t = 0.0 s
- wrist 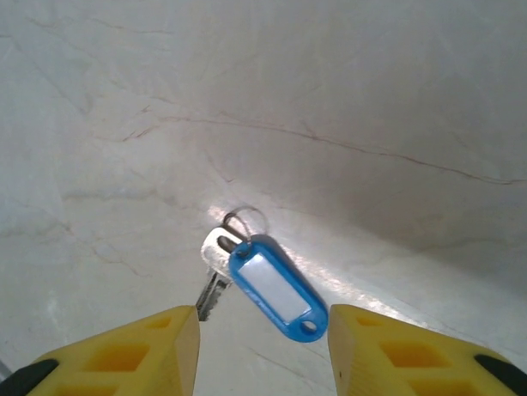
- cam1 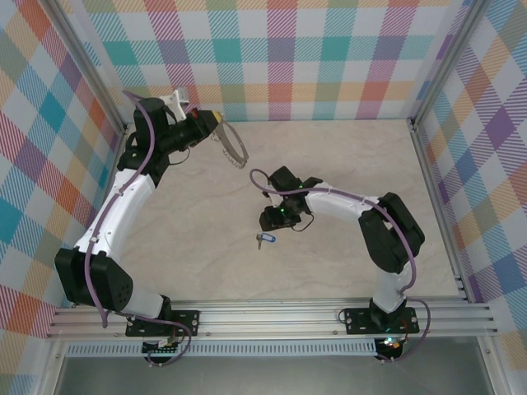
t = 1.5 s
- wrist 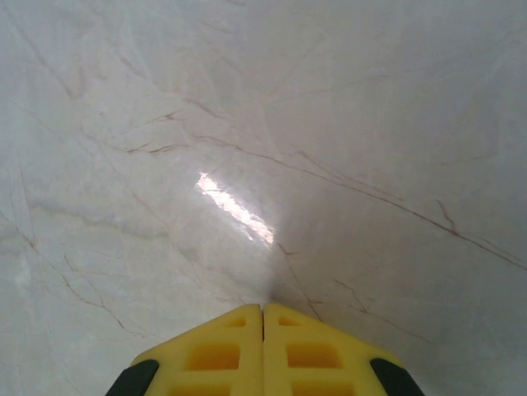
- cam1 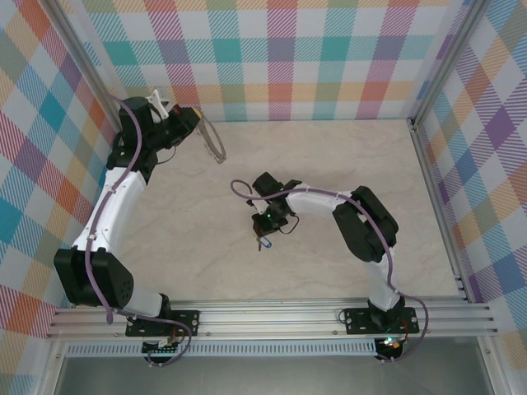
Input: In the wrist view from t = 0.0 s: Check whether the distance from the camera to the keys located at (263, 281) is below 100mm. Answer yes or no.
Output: No
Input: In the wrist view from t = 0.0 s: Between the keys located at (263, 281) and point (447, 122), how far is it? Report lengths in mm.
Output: 87
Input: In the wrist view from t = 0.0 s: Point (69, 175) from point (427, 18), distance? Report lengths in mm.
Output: 171
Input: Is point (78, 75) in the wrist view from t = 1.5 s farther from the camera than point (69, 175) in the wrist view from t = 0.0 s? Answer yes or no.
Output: No
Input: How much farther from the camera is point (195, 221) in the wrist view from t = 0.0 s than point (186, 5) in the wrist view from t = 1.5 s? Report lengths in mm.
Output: 66
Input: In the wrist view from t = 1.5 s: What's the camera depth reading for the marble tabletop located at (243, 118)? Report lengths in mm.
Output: 84
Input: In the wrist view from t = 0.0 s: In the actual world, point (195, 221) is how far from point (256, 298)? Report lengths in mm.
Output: 42
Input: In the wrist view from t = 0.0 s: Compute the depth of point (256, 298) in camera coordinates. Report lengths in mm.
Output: 138
